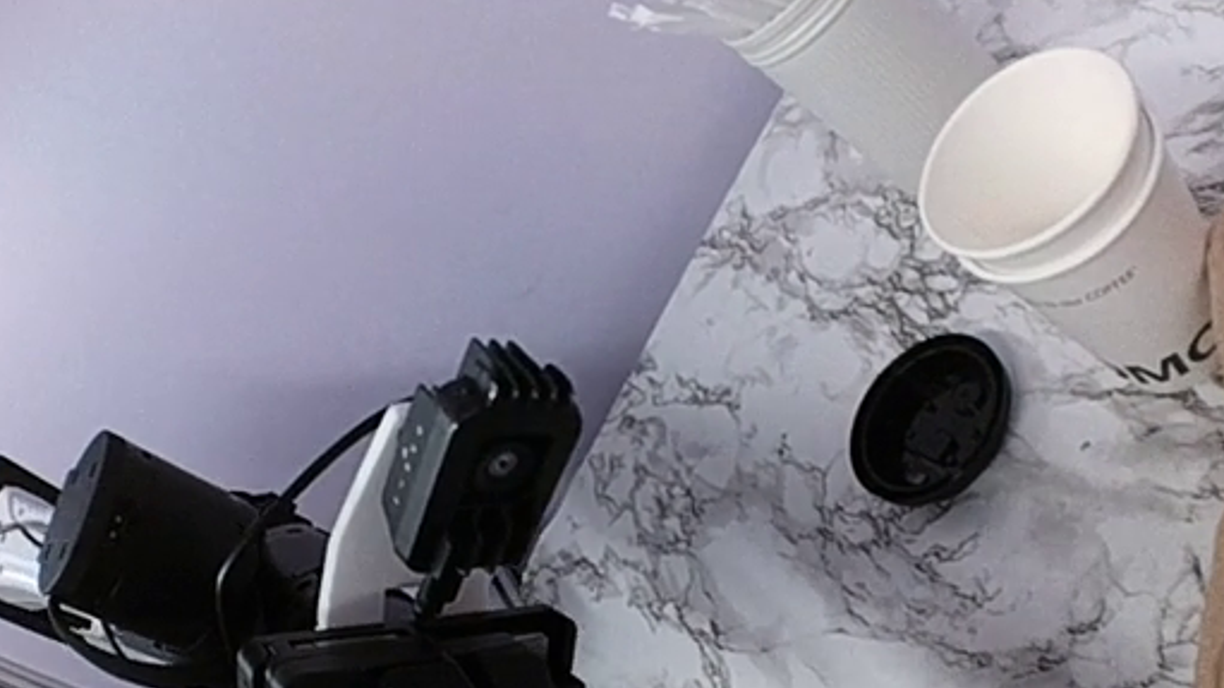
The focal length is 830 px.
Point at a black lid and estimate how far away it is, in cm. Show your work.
Position in the image: (930, 425)
Edge pixels: (866, 488), (996, 357)
Span in the image = √((996 - 866)² + (488 - 357)²) = 185 px
Real span ≈ 8.8 cm
Depth = focal length × real span / span in the image = 830 × 8.8 / 185 = 39.5 cm
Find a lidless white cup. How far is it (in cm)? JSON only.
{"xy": [1052, 190], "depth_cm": 26.0}
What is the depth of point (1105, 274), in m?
0.23
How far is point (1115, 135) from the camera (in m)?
0.23
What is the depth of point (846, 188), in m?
0.56
